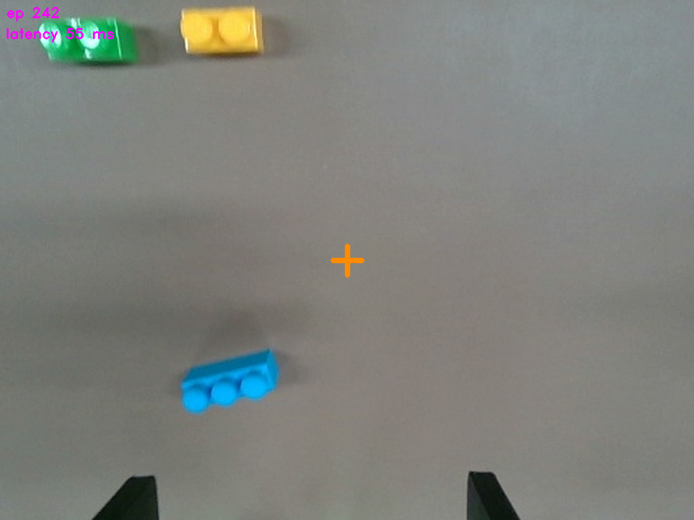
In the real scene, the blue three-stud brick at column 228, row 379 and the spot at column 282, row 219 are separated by 0.174 m, point to point.
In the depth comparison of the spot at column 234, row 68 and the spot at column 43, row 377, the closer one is the spot at column 234, row 68.
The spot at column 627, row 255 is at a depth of 0.551 m.
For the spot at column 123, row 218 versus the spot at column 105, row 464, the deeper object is the spot at column 105, row 464.
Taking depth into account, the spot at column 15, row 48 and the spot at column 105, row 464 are 0.455 m apart.
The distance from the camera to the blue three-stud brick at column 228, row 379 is 0.535 m.
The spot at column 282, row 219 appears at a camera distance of 0.534 m.
